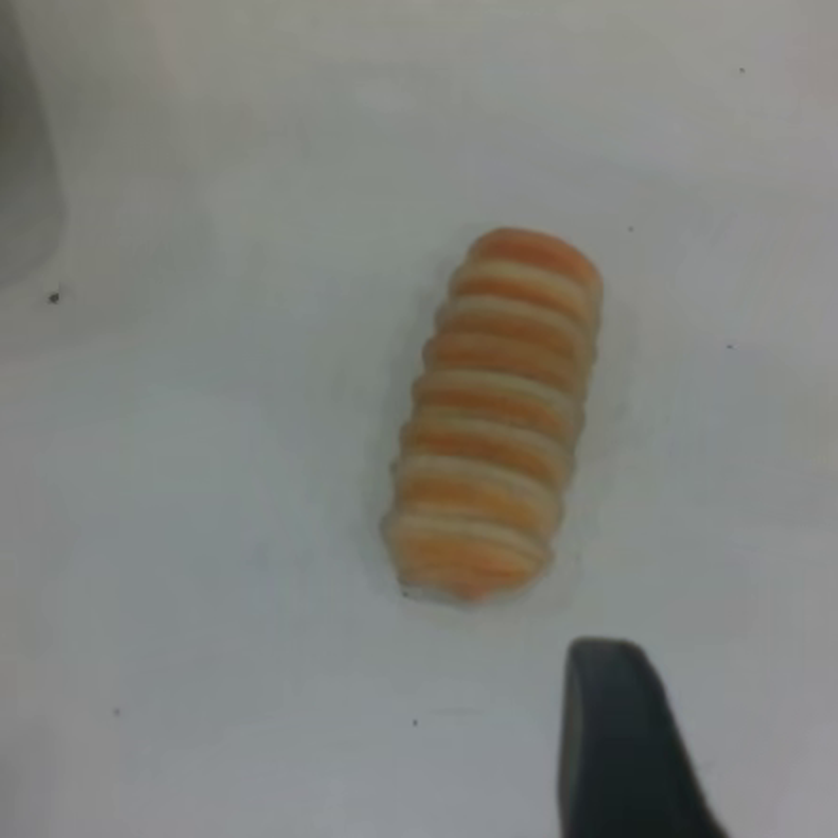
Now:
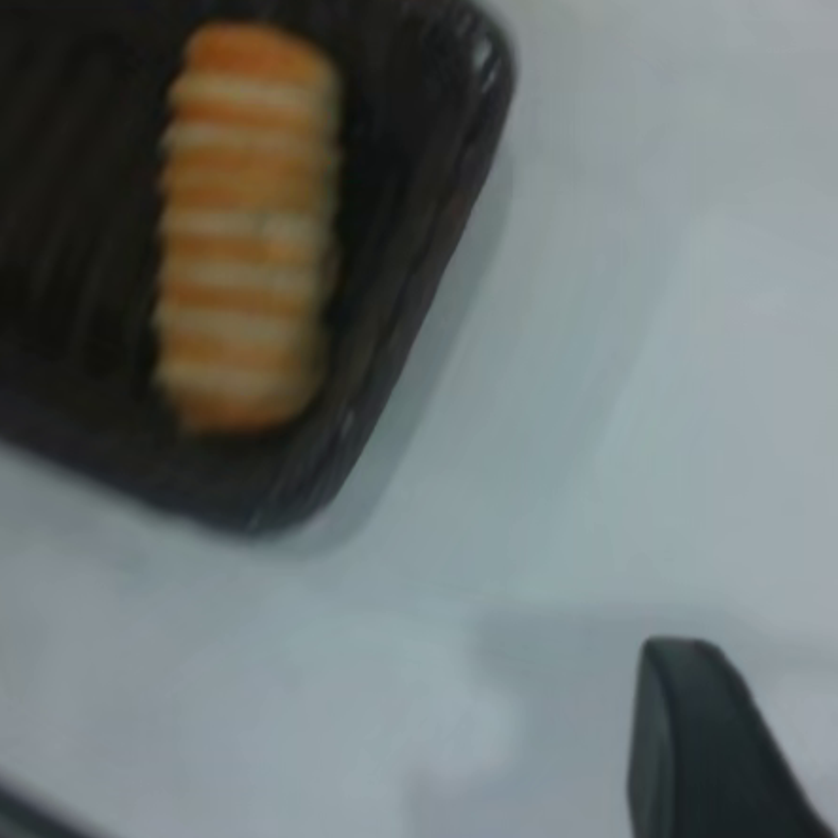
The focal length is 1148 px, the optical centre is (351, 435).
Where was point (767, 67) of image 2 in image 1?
[415, 59]
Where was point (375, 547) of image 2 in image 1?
[169, 544]
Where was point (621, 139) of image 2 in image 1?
[307, 140]
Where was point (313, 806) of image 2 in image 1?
[163, 817]
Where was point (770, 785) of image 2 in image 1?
on the gripper
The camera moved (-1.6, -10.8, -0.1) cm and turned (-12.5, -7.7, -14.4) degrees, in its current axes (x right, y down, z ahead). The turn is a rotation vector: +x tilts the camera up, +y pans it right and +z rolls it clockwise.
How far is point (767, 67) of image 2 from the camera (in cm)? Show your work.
Match in image 1: (415, 59)
Lens distortion: small
Without the rotation = (415, 59) rotated by (12.5, 7.7, 14.4) degrees = (724, -202)
Disparity in y = -202 - 67 = -269 px
Pixels from centre = -202 - 435 = -637 px
Depth = (focal length * move down - pixels from centre * move ahead) / disparity = (1148 * (-10.8) - (-637) * (-0.1)) / (-269) = (-12398.4 - 63.7) / (-269) = -12462.1 / (-269) = 46.3 cm
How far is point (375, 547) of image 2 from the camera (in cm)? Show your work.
Match in image 1: (169, 544)
Lens distortion: small
Without the rotation = (169, 544) rotated by (12.5, 7.7, 14.4) degrees = (333, 266)
Disparity in y = 266 - 547 = -281 px
Pixels from centre = 266 - 435 = -169 px
Depth = (focal length * move down - pixels from centre * move ahead) / disparity = (1148 * (-10.8) - (-169) * (-0.1)) / (-281) = (-12398.4 - 16.9) / (-281) = -12415.3 / (-281) = 44.2 cm
